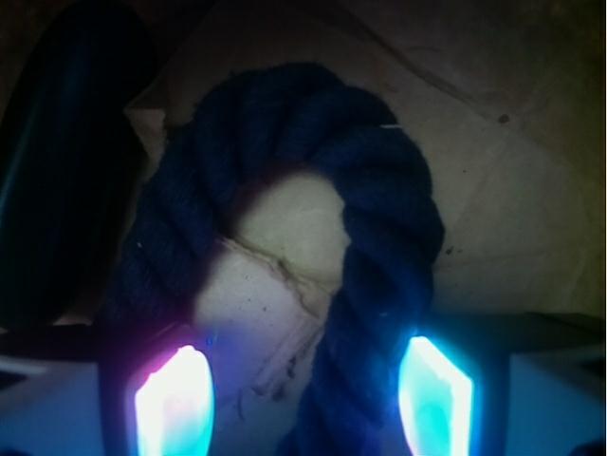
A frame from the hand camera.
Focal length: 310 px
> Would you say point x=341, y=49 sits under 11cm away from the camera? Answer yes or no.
Yes
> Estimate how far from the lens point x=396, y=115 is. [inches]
Its depth is about 2.9in.
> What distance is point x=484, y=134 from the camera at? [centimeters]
That's 6.9cm.
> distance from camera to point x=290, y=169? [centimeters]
I'd estimate 8.0cm.
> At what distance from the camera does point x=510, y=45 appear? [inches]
Roughly 2.7in from the viewpoint.
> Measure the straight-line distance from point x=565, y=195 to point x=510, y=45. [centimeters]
I'd say 3.8cm.
